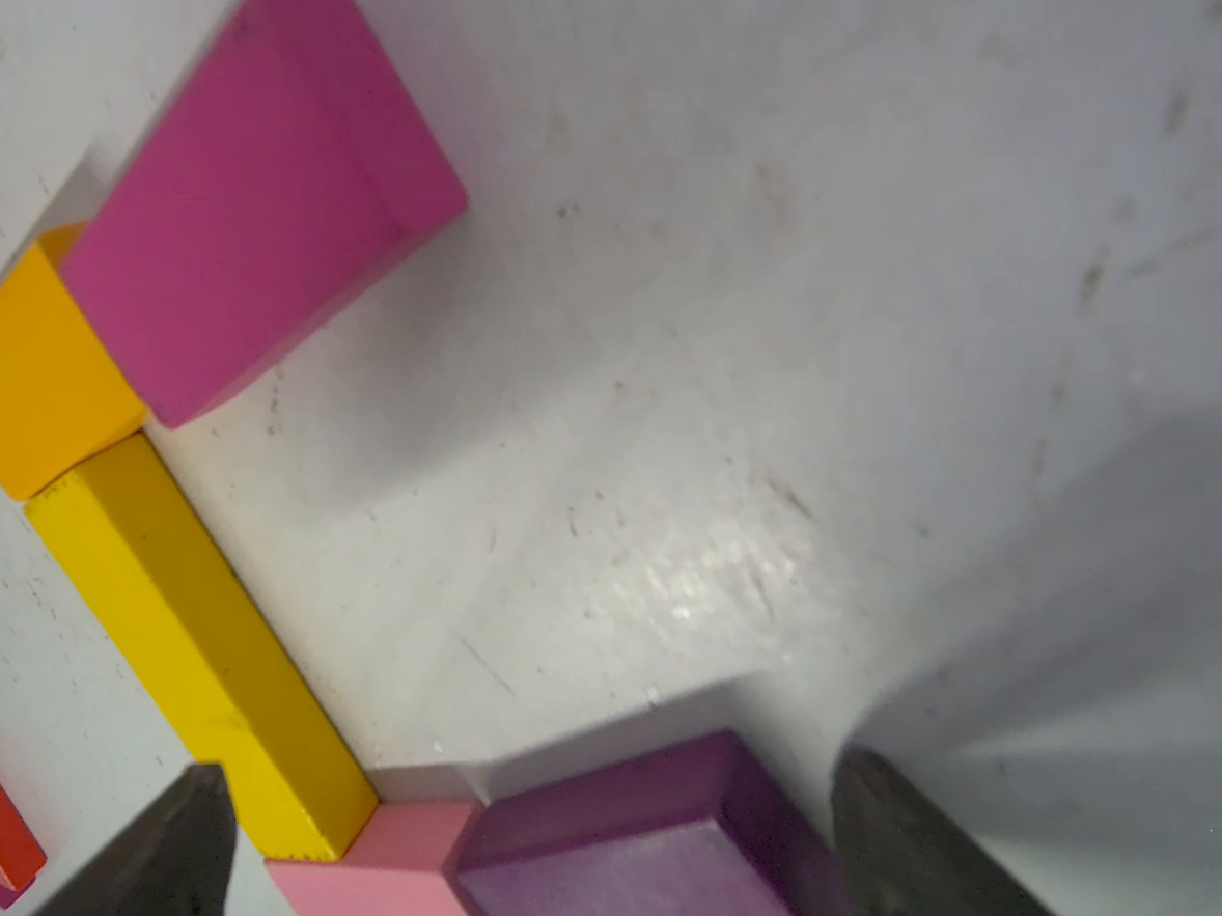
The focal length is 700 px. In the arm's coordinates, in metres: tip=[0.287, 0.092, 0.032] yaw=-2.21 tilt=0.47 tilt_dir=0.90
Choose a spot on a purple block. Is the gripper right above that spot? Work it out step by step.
Purple block: pixel (647, 873)
Going straight down, the gripper lands at: (592, 685)
Gap right in the picture ≈ 0.015 m
Gap up in the picture ≈ -0.016 m
Picture right, in the arm's axes = (cos(yaw), sin(yaw)) = (cos(-2.21), sin(-2.21)) = (-0.597, -0.803)
Picture up, in the arm's axes = (-sin(yaw), cos(yaw)) = (0.803, -0.597)
Move = gap right × picture right + gap up × picture up = 0.015 × (-0.597, -0.803) + (-0.016) × (0.803, -0.597) = (-0.022, -0.002) m
Target = tip + move = (0.287, 0.092) + (-0.022, -0.002) = (0.265, 0.090) m
Distance to move = √((-0.022)² + (-0.002)²) = 0.022 m
Lined up (within 0.02 m)? 0.022 ≥ 0.02, so no
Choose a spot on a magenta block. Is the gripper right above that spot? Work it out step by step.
Magenta block: pixel (287, 183)
Going straight down, the gripper lands at: (592, 685)
Gap right in the picture ≈ -0.033 m
Gap up in the picture ≈ 0.073 m
Picture right, in the arm's axes = (cos(yaw), sin(yaw)) = (cos(-2.21), sin(-2.21)) = (-0.597, -0.803)
Picture up, in the arm's axes = (-sin(yaw), cos(yaw)) = (0.803, -0.597)
Move = gap right × picture right + gap up × picture up = -0.033 × (-0.597, -0.803) + 0.073 × (0.803, -0.597) = (0.078, -0.017) m
Target = tip + move = (0.287, 0.092) + (0.078, -0.017) = (0.365, 0.075) m
Distance to move = √(0.078² + (-0.017)²) = 0.080 m
Lined up (within 0.02 m)? 0.080 ≥ 0.02, so no
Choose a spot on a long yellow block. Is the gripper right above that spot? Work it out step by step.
Long yellow block: pixel (115, 520)
Going straight down, the gripper lands at: (592, 685)
Gap right in the picture ≈ -0.089 m
Gap up in the picture ≈ 0.011 m
Picture right, in the arm's axes = (cos(yaw), sin(yaw)) = (cos(-2.21), sin(-2.21)) = (-0.597, -0.803)
Picture up, in the arm's axes = (-sin(yaw), cos(yaw)) = (0.803, -0.597)
Move = gap right × picture right + gap up × picture up = -0.089 × (-0.597, -0.803) + 0.011 × (0.803, -0.597) = (0.062, 0.065) m
Target = tip + move = (0.287, 0.092) + (0.062, 0.065) = (0.349, 0.157) m
Distance to move = √(0.062² + 0.065²) = 0.090 m
Lined up (within 0.02 m)? 0.090 ≥ 0.02, so no
